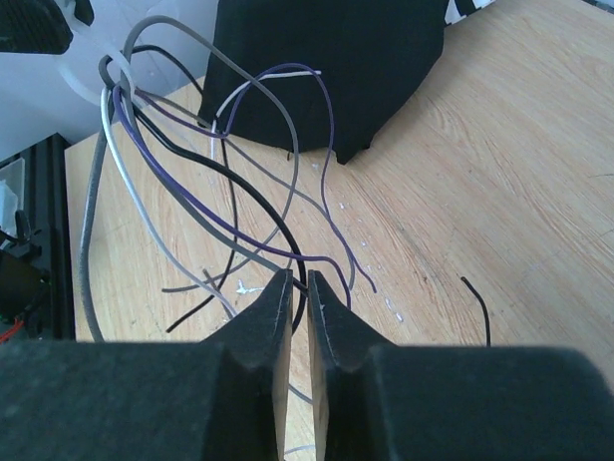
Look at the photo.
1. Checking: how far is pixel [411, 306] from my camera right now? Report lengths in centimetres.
Roughly 33.2 centimeters.
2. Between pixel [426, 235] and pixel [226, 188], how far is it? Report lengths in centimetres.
Roughly 23.9 centimeters.
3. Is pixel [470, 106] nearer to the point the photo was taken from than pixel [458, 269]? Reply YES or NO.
NO.
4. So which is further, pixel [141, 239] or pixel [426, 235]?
Pixel [141, 239].
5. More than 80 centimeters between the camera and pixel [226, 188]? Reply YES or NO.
NO.
